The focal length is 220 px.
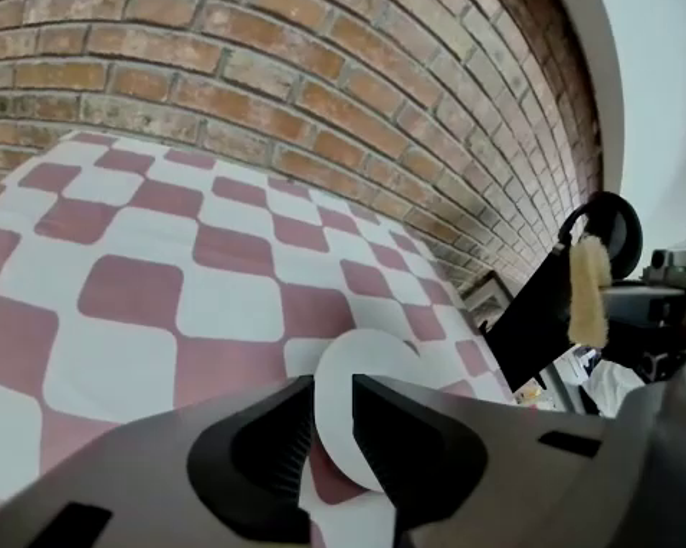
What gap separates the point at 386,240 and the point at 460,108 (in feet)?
1.059

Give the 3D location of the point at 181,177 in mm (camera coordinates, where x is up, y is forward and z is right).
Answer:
(135, 245, -224)

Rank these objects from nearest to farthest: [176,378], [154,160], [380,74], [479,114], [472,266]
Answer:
[176,378]
[154,160]
[380,74]
[479,114]
[472,266]

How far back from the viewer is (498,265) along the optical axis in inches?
35.20

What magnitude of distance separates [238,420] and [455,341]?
34.9 cm

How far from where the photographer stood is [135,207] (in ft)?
0.577

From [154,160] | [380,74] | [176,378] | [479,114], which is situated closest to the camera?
[176,378]

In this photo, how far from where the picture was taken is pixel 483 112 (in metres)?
0.365

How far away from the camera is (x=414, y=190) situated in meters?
0.488

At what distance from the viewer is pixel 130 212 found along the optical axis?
0.168 metres

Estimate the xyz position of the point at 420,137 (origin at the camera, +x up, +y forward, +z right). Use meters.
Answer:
(0.277, 0.389, 0.161)

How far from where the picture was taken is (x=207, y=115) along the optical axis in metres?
0.265

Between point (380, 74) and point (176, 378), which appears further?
point (380, 74)

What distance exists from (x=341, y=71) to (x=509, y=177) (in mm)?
550

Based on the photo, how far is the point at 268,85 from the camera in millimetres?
261

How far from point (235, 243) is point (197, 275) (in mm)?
62

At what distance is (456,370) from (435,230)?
438 millimetres

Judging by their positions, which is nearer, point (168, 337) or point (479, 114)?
point (168, 337)

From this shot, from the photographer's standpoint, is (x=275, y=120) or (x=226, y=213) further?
(x=275, y=120)

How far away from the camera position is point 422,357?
263mm

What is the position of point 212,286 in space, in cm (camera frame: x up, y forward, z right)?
(-1.2, 17.8, -11.8)

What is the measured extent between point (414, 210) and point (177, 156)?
1.715ft

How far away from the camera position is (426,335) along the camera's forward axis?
0.298 meters
